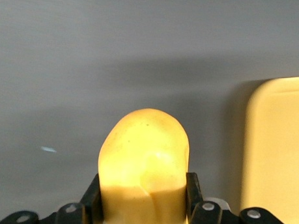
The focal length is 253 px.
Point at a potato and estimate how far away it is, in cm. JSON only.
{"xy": [142, 157], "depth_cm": 13.0}
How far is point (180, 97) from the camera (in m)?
0.290
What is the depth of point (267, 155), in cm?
32.7
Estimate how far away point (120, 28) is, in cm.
25.9
